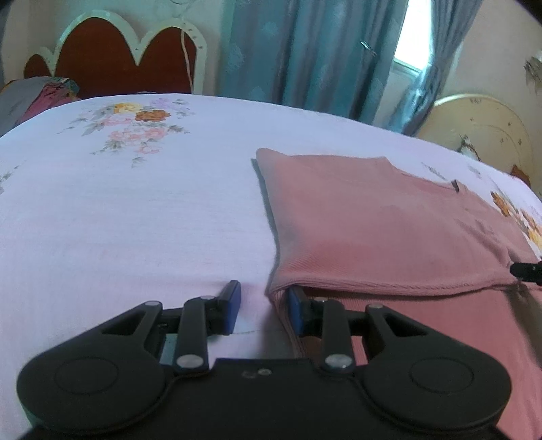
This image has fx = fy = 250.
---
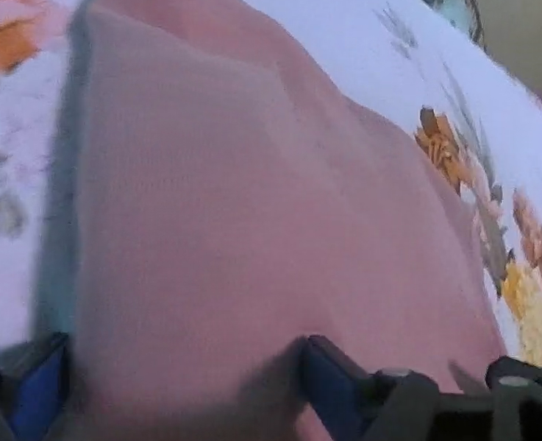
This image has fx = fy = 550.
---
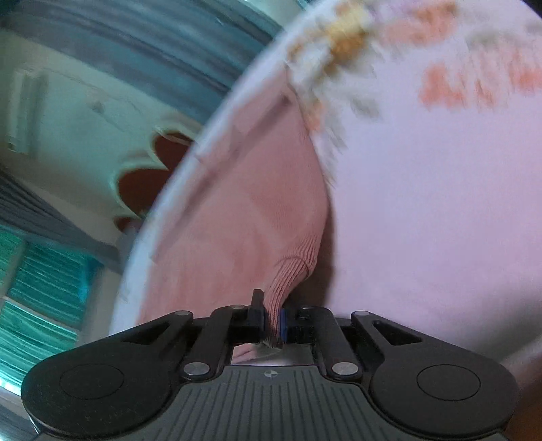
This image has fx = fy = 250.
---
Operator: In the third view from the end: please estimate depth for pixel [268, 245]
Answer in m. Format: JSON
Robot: {"answer_m": 0.181}
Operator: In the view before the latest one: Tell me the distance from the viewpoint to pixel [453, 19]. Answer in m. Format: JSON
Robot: {"answer_m": 1.489}
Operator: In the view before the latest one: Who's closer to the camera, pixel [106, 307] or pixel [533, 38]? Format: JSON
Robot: {"answer": "pixel [106, 307]"}
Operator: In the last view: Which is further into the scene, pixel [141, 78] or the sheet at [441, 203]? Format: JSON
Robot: {"answer": "pixel [141, 78]"}
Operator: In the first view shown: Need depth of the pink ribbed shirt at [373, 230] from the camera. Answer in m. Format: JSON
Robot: {"answer_m": 0.202}
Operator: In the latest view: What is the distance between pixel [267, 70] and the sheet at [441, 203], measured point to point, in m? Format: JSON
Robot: {"answer_m": 0.599}
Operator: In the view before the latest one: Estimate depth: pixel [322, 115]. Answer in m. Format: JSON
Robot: {"answer_m": 0.257}
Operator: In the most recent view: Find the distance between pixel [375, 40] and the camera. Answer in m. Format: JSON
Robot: {"answer_m": 0.241}
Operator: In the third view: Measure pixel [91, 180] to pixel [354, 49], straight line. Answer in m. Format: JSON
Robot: {"answer_m": 2.571}
